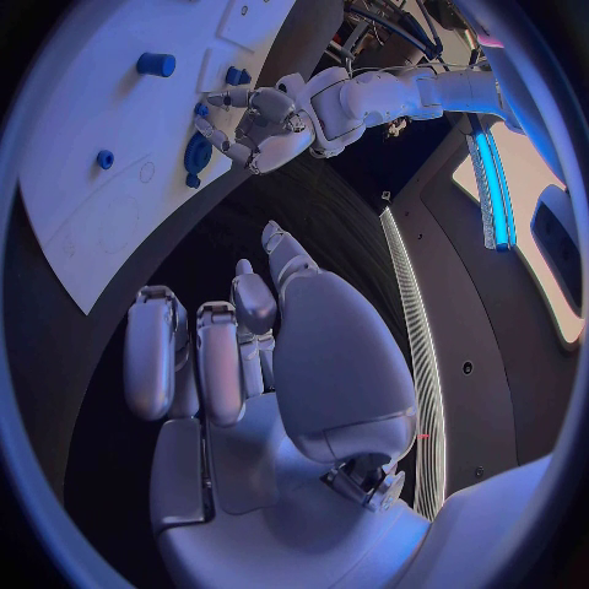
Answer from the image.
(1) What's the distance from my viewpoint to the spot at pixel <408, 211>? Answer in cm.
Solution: About 209.8 centimeters.
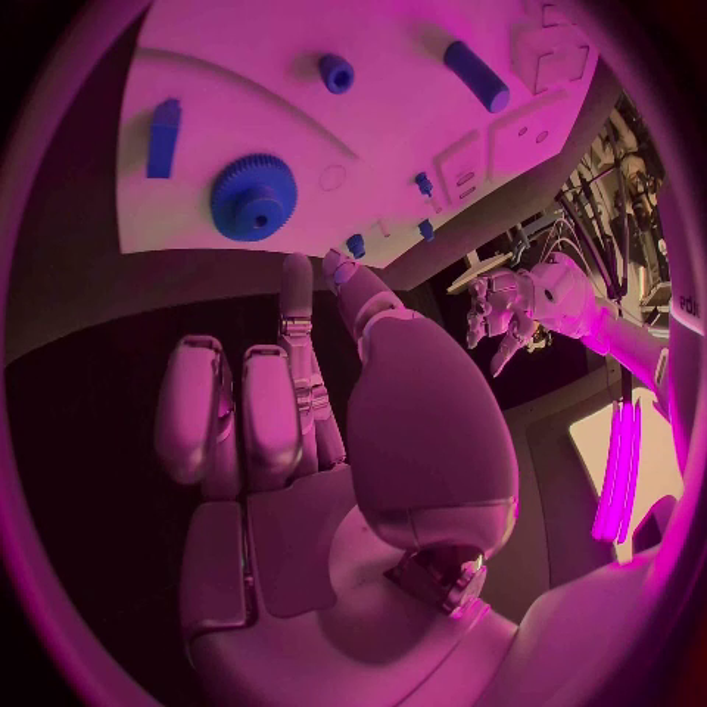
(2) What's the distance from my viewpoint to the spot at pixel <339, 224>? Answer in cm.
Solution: About 20.0 centimeters.
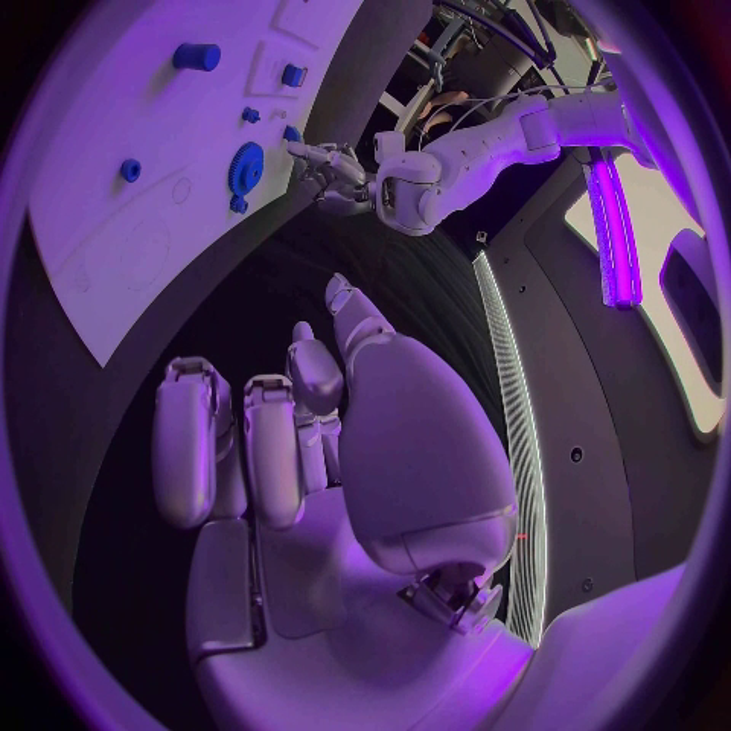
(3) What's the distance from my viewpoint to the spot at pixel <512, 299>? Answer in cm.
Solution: About 181.4 centimeters.
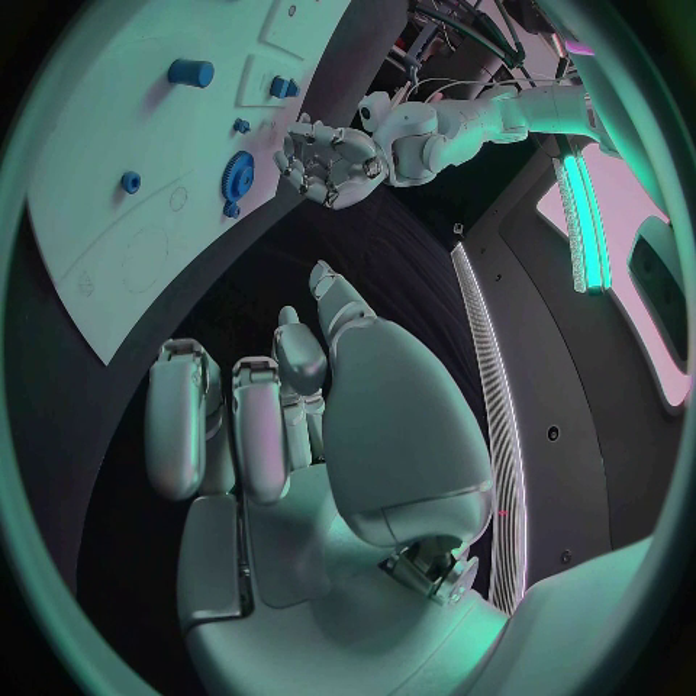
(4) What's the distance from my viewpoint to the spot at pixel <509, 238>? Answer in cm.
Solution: About 167.4 centimeters.
